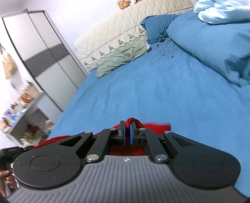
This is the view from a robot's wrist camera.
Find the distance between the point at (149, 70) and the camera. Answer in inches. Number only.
31.4
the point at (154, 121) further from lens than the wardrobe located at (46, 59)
no
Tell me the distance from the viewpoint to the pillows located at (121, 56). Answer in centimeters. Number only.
113.8
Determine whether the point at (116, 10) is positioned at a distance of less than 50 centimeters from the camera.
no
